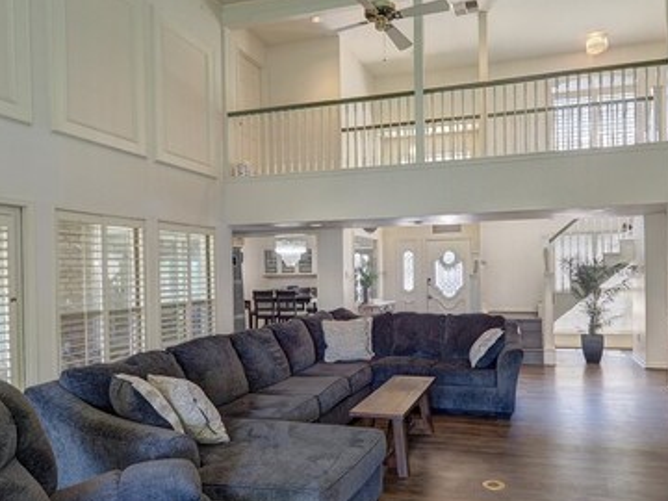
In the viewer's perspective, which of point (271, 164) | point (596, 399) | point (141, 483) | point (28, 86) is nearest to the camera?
point (141, 483)

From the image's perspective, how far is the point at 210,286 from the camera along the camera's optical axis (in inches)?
264

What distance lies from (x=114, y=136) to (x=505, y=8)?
5800 millimetres

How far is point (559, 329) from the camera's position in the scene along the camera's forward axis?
995 centimetres

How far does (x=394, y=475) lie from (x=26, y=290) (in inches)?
127

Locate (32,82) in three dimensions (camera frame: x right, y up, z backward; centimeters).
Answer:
(-238, 132, -445)

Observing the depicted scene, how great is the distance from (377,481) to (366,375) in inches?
86.8

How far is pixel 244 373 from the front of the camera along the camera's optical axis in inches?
171

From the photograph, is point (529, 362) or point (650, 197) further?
point (529, 362)

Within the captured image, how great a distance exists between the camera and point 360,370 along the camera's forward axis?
16.6 ft

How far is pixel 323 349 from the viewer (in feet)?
18.6

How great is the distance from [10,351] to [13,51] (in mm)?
2315

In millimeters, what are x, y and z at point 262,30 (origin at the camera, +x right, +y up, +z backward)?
(-1096, 3503, -8709)

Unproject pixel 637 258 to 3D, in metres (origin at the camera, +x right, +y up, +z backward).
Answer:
(5.26, -0.16, -8.40)

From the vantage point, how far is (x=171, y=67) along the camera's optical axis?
6159 millimetres

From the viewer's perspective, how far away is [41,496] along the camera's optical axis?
1.84m

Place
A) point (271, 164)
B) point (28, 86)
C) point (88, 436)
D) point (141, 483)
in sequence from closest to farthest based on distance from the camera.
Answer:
point (141, 483) < point (88, 436) < point (28, 86) < point (271, 164)

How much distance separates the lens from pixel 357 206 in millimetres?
6271

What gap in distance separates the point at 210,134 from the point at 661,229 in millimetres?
6203

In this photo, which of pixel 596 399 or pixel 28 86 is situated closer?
pixel 28 86

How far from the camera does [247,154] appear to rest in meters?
7.38

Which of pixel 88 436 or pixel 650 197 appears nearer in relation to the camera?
pixel 88 436

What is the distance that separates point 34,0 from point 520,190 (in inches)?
189
